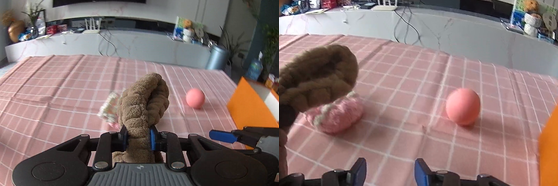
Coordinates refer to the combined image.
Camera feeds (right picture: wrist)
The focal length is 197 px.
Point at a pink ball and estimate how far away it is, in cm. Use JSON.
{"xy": [463, 106], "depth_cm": 24.6}
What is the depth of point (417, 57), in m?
0.443
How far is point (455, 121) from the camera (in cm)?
26.4
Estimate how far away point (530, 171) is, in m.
0.201
